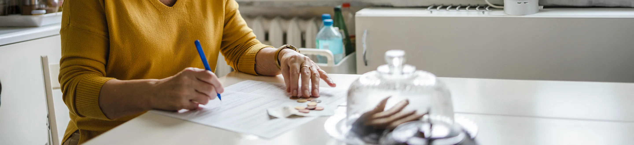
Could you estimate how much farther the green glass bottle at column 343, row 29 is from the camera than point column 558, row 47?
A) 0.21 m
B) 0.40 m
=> B
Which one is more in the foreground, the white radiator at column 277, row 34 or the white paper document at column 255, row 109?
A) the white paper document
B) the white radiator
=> A
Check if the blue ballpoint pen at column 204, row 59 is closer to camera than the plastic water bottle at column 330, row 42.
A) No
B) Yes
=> B
